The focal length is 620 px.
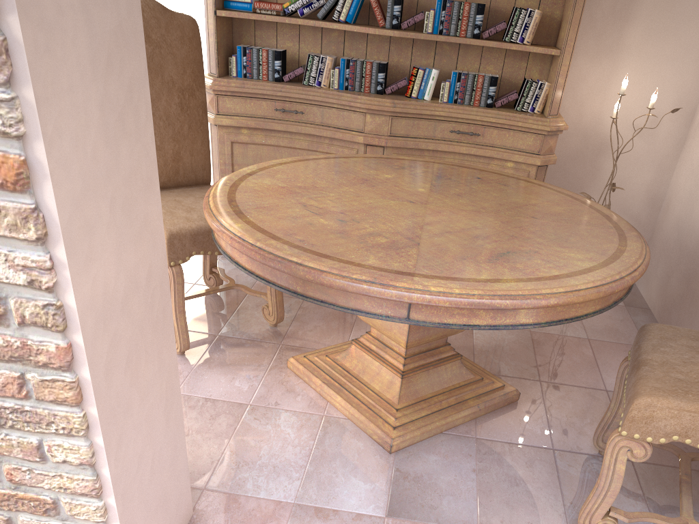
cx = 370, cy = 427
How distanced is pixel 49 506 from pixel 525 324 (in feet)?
4.08

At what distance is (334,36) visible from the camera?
3.25 meters

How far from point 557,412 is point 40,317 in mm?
1976

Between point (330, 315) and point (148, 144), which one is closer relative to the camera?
point (148, 144)

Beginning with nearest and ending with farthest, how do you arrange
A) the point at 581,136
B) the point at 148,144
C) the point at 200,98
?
the point at 148,144
the point at 200,98
the point at 581,136

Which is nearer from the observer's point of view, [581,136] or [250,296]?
[250,296]

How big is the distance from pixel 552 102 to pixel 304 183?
5.24 feet

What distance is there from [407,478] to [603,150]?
97.1 inches

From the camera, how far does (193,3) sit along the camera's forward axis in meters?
5.79

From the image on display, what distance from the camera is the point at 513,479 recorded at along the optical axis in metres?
2.15

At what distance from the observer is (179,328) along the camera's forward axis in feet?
8.24

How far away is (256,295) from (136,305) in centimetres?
163

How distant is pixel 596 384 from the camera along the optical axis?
9.00 feet

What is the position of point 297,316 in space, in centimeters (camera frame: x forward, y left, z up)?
(301, 35, 54)

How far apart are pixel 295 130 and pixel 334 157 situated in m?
0.87

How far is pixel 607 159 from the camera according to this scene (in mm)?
3458

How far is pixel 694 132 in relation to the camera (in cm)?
325

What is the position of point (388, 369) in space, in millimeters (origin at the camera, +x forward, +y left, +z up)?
(2366, -67, 221)

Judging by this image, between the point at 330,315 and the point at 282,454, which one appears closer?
the point at 282,454

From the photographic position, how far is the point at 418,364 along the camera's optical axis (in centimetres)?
237

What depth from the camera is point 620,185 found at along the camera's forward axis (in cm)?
353

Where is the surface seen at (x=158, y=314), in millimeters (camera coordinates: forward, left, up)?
(1410, 483, 256)

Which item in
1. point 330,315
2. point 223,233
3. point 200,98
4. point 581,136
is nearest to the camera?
point 223,233
